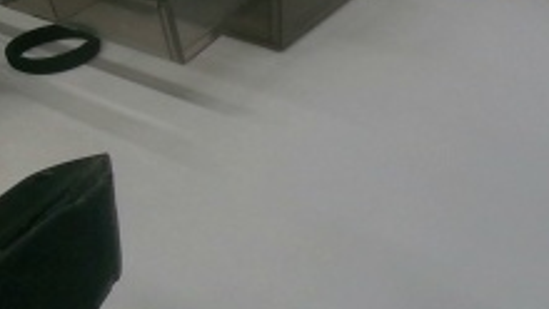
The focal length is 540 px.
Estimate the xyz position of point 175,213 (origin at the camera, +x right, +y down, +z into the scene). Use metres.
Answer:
(-0.037, 0.023, 0.215)

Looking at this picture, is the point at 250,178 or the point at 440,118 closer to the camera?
the point at 250,178

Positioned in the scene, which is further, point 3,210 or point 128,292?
point 128,292

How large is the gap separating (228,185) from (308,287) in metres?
0.060

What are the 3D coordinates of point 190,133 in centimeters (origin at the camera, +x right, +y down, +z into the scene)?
(-3.7, -1.0, 25.3)

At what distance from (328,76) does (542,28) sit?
0.147 m

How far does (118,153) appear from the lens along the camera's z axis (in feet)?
0.803

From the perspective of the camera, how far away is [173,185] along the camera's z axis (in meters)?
0.228

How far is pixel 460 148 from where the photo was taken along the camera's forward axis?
0.238 m

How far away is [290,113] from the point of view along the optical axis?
0.263m

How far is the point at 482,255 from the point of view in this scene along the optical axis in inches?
7.56

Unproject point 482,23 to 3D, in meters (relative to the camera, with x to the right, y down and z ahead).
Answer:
(0.131, -0.082, 0.328)

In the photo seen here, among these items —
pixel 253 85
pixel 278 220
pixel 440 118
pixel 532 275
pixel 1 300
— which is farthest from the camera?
pixel 253 85

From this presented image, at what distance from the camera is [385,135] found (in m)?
0.247

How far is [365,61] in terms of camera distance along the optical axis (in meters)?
0.297

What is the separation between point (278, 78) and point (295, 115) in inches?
1.33

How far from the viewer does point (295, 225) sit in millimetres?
208

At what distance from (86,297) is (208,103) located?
0.197 m

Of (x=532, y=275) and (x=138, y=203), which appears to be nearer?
(x=532, y=275)

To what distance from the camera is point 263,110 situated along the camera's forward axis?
26.5 centimetres

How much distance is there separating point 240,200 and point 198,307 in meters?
0.050

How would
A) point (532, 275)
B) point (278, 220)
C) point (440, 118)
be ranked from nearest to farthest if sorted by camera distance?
point (532, 275) → point (278, 220) → point (440, 118)

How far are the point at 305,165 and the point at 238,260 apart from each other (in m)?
0.056
